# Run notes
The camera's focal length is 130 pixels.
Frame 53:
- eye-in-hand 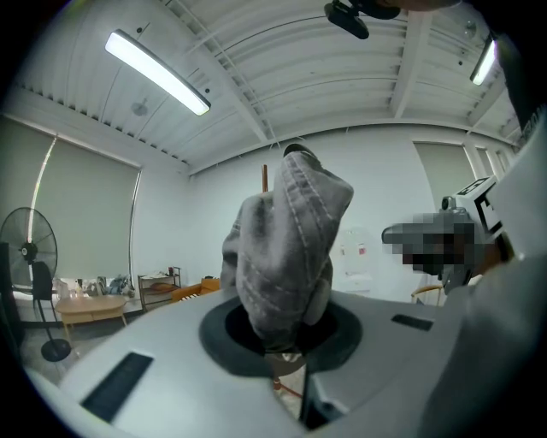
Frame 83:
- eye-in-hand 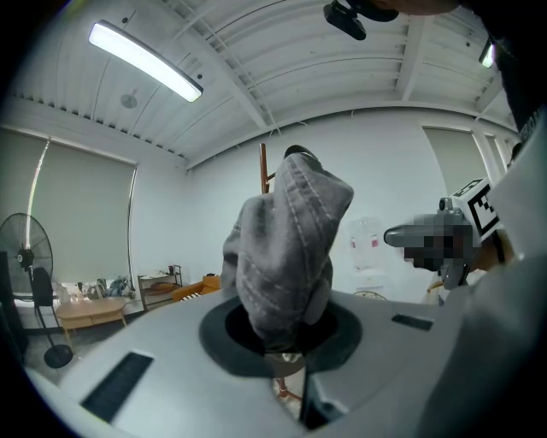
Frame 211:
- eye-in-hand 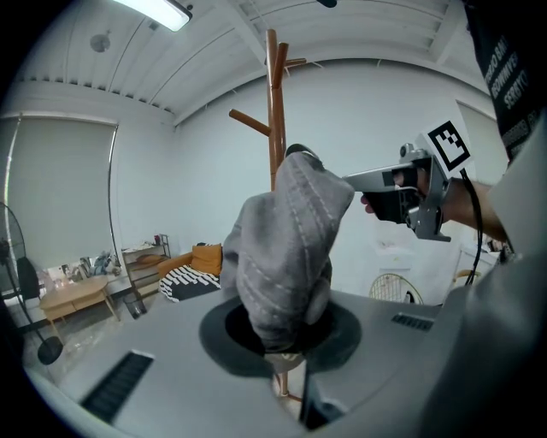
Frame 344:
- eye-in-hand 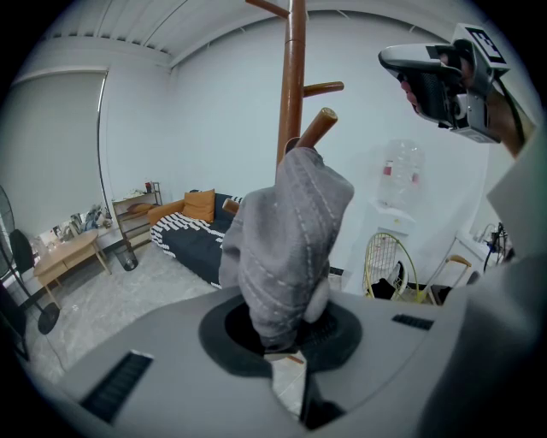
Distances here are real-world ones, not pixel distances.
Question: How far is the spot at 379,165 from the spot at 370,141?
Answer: Roughly 20 centimeters in a straight line.

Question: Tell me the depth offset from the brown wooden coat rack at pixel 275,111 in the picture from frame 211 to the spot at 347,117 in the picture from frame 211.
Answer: Close to 69 centimeters.

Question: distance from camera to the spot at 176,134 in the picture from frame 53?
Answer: Close to 156 centimeters.

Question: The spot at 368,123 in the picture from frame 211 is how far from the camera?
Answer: The depth is 83 centimeters.

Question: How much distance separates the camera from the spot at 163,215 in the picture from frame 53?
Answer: About 197 centimeters.

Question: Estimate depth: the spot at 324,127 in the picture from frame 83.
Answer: I'd say 146 centimeters.

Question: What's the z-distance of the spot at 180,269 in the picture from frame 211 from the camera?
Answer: About 139 centimeters.

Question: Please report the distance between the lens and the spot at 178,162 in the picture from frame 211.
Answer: 186 centimeters from the camera.

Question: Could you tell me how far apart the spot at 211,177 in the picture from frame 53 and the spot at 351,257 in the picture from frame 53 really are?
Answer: The distance is about 271 centimeters.

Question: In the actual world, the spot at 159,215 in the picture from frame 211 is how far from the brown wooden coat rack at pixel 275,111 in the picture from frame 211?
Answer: I'd say 236 centimeters.

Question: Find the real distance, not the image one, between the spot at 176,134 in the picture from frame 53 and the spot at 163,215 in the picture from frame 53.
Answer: I get 147 centimeters.

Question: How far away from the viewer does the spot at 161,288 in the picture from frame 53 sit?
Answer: About 153 centimeters.

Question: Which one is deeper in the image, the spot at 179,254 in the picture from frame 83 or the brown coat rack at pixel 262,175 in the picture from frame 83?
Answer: The spot at 179,254 in the picture from frame 83 is more distant.

